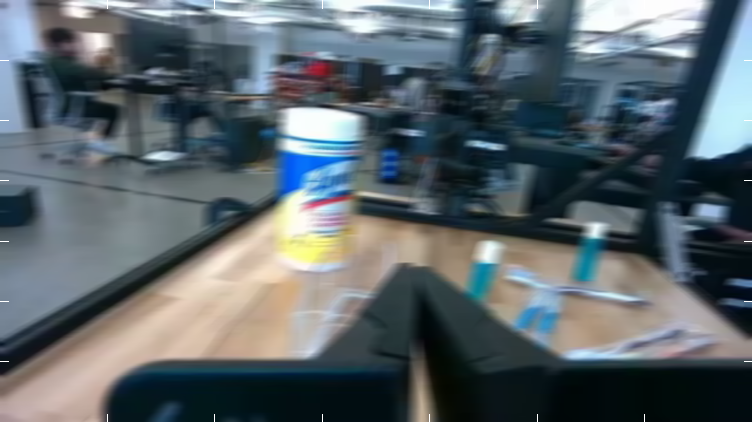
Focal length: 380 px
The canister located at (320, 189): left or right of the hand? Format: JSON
{"answer": "left"}
